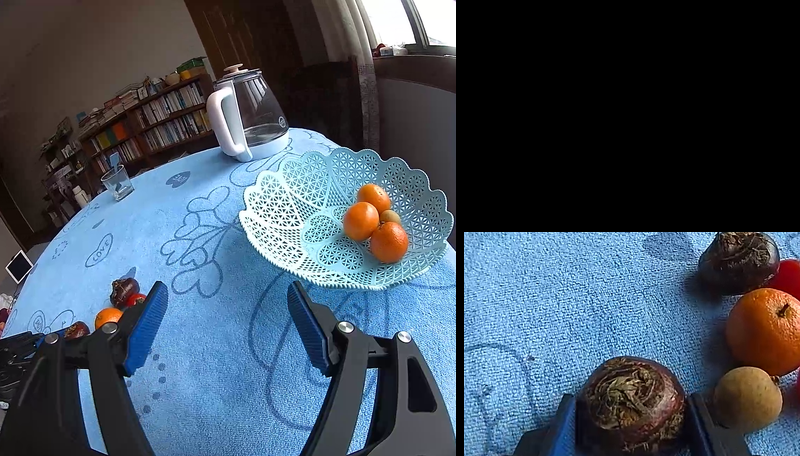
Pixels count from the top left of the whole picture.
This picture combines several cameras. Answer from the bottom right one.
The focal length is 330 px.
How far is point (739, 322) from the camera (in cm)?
13.3
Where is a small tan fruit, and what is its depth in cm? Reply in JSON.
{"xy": [748, 397], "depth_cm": 11.3}
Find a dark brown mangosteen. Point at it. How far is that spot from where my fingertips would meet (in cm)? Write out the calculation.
Where the fingertips would meet: at (630, 404), depth ~ 13.1 cm
Dark brown mangosteen: at (633, 407), depth ~ 10.7 cm
Forward = object depth - fingertip depth = 10.7 - 13.1 = -2.4 cm
Right of the fingertips ~ 0.1 cm
Down from the fingertips ~ -0.5 cm
Total distance = sqrt(forward**2 + right**2 + down**2) = sqrt((-2.4)**2 + 0.1**2 + (-0.5)**2) = 2.5 cm
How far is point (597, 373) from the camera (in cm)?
12.0
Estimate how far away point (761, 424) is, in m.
0.113
